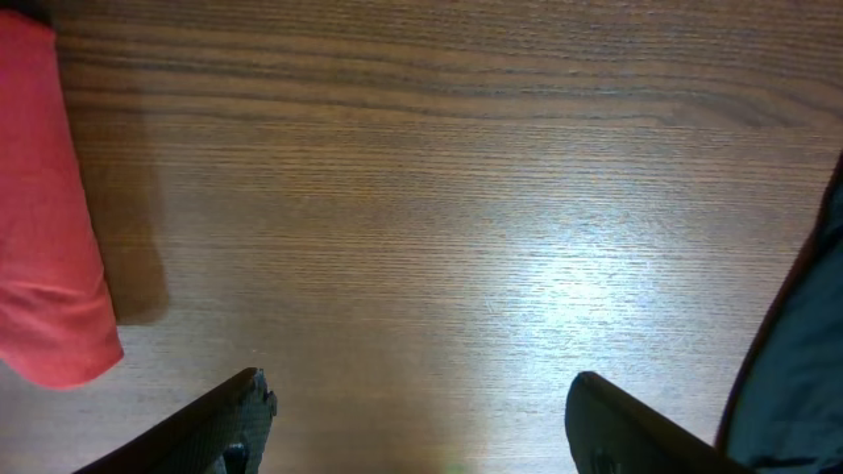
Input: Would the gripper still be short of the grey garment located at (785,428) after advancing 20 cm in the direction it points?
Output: No.
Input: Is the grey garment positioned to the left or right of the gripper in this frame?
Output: Right.
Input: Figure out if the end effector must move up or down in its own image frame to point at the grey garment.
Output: Down.
